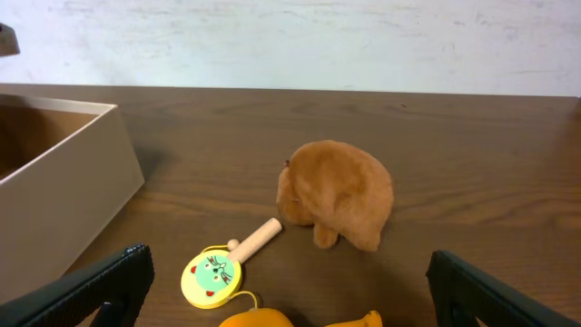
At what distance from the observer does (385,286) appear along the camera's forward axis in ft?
0.808

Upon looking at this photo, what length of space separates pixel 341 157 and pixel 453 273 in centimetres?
17.4

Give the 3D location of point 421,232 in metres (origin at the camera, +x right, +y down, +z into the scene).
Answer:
(0.134, 0.071, 0.293)

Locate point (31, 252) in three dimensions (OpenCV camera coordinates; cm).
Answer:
(-19.7, 6.9, 22.4)

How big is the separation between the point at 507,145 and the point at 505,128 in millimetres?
60

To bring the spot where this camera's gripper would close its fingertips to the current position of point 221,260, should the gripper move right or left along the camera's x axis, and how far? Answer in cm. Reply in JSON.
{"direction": "left", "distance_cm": 5.7}

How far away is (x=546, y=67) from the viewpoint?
0.553 metres

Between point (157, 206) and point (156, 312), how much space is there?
123mm

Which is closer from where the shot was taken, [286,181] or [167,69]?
[286,181]

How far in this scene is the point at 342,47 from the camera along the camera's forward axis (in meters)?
0.544

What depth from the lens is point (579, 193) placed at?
34.0 centimetres

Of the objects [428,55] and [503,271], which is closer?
[503,271]

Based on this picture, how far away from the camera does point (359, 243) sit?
0.863 ft

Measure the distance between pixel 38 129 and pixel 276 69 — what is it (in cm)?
38.3

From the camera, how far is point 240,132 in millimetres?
452

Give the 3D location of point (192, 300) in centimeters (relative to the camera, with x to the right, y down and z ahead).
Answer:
(-7.4, 10.7, 22.8)

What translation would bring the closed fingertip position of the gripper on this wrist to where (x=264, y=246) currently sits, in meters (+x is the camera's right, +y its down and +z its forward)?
(-0.022, 0.045, 0.184)

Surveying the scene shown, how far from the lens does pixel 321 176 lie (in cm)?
25.0

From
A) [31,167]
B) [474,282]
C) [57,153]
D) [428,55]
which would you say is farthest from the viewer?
[428,55]

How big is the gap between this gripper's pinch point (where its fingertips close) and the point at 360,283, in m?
0.179

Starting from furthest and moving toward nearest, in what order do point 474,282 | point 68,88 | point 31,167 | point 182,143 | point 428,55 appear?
point 68,88 > point 428,55 > point 182,143 > point 31,167 > point 474,282

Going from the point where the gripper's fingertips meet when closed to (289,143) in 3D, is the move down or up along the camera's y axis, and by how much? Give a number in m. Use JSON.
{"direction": "up", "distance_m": 0.063}

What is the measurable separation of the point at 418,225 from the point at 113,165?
318mm

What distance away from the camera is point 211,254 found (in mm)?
259

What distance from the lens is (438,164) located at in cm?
38.5

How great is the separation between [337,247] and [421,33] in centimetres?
44.4

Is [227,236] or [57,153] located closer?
[57,153]
